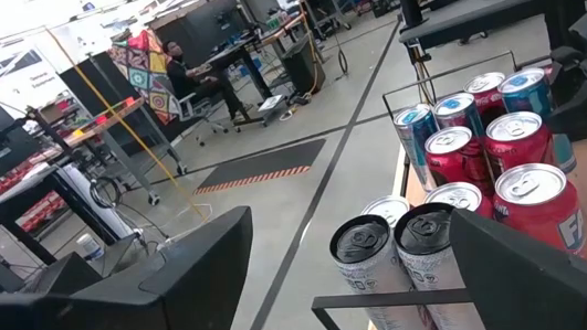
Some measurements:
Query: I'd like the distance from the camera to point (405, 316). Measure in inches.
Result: 11.9 in
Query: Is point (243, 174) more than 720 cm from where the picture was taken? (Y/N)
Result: N
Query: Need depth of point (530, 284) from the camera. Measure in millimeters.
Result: 69 mm
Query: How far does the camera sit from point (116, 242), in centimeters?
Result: 324.4 cm
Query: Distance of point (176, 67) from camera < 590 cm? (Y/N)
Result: Y
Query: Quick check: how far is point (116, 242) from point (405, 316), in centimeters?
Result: 340.9 cm
